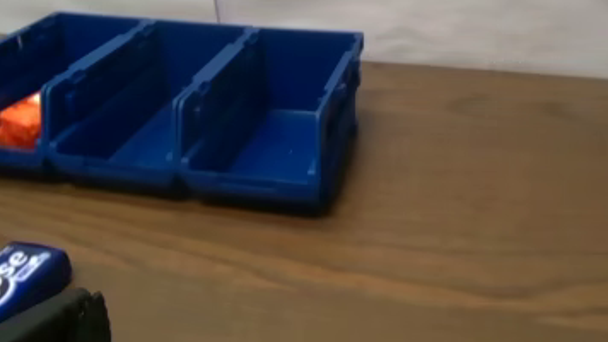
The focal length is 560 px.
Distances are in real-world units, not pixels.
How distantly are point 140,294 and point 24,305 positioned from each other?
0.059m

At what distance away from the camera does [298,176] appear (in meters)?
0.430

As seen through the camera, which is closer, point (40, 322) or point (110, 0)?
point (40, 322)

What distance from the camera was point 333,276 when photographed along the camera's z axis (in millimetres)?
350

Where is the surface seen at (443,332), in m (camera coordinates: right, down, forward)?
(0.077, 0.088, 0.308)

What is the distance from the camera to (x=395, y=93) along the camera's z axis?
54.6 centimetres

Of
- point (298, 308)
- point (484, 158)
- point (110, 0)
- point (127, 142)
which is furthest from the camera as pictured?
point (110, 0)

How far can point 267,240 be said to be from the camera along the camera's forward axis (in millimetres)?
381

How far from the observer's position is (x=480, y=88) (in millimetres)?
543

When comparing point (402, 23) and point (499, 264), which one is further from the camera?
point (402, 23)

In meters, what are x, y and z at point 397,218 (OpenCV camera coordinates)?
(0.066, 0.033, 0.391)

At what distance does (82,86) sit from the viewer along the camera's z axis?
1.385 feet

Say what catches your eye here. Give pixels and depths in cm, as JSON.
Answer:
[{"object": "tray", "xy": [257, 180], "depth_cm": 38.3}]

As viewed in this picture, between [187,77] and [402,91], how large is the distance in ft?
0.674

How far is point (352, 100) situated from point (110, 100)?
189 millimetres

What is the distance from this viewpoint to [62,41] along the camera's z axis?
0.521 m

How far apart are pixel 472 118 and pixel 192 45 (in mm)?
260

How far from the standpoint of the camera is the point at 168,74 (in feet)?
1.710
